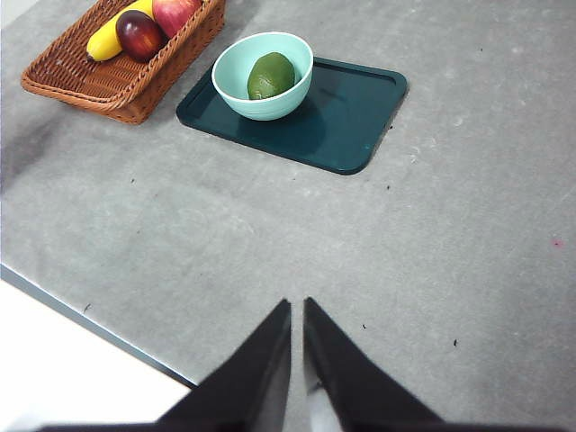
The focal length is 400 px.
The picture puts point (517, 157) at a depth of 16.5in.
The distance between the lens and point (289, 223) is 16.6in.
Along the camera's viewing axis, point (199, 260) is 16.3in out.
In camera coordinates, point (347, 22) has a depth of 23.1in.
The scene depth at point (493, 301) is 13.7in.
In the real scene, point (305, 175) and point (199, 260) are separated by 5.8in, point to point.
